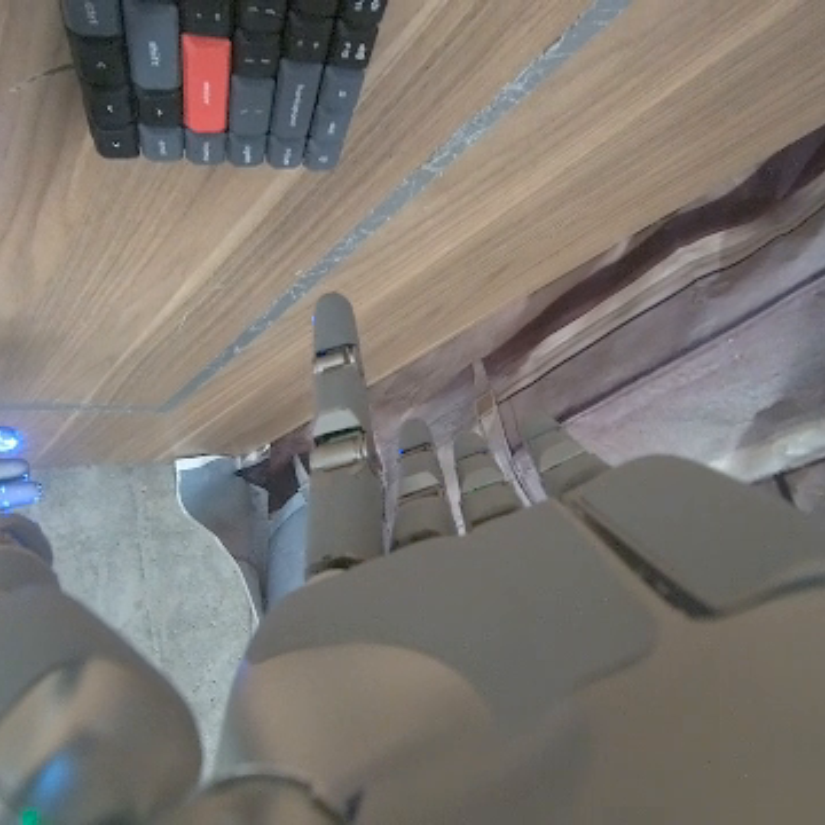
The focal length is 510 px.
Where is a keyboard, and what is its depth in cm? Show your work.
Location: (218, 79)
Edge pixels: (81, 85), (360, 85)
Span in pixels = 360 - 81 = 279 px
True span: about 10.9 cm
Depth = focal length * true span / span in pixels = 510 * 10.9 / 279 = 19.9 cm
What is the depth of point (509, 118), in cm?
29.7
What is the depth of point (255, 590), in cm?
80.6
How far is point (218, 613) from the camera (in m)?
0.819
